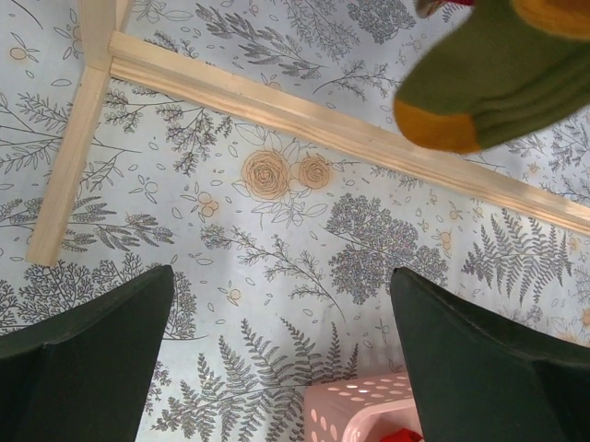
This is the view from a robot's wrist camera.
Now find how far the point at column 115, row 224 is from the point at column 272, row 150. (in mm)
126 mm

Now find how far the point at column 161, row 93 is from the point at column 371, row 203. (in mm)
186 mm

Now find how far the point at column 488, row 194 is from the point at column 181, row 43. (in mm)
294 mm

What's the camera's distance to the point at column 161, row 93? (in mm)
281 mm

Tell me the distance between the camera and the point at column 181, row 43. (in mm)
292 mm

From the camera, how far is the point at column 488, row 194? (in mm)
368 mm

